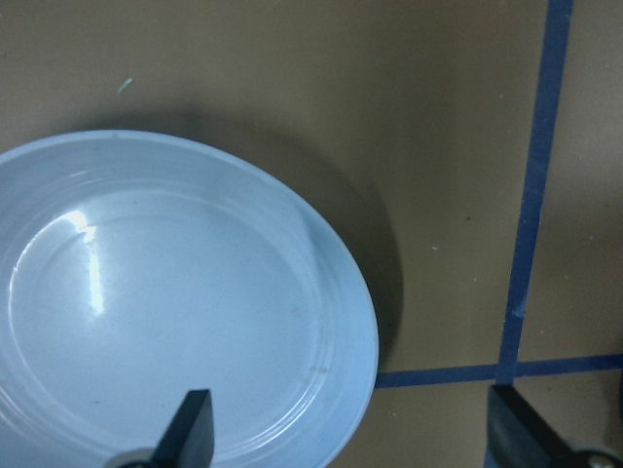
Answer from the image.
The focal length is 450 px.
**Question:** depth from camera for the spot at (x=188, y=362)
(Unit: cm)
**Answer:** 22.1 cm from the camera.

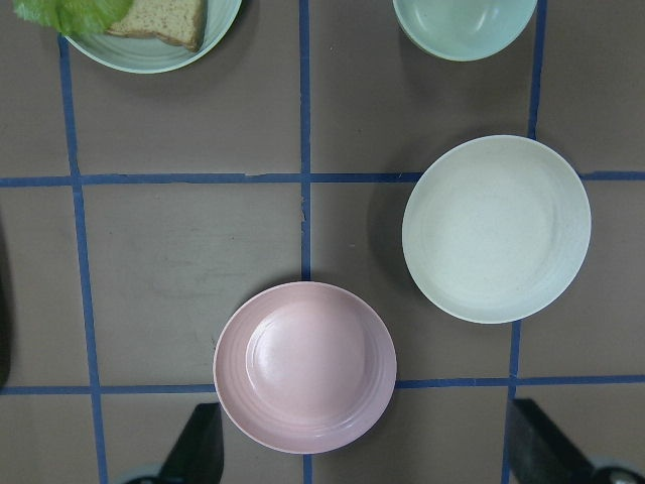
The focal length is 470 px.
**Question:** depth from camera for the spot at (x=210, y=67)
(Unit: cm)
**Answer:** 47.8 cm from the camera.

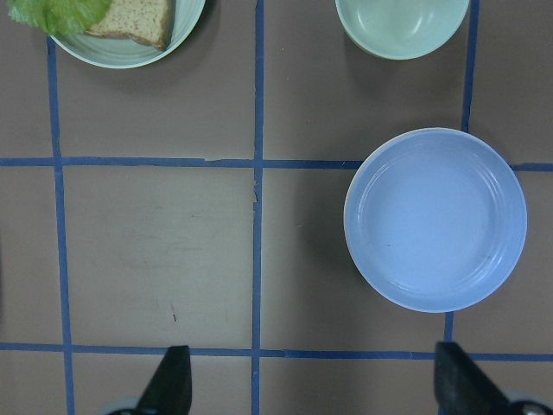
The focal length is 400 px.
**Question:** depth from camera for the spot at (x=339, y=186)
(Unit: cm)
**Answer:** 48.2 cm from the camera.

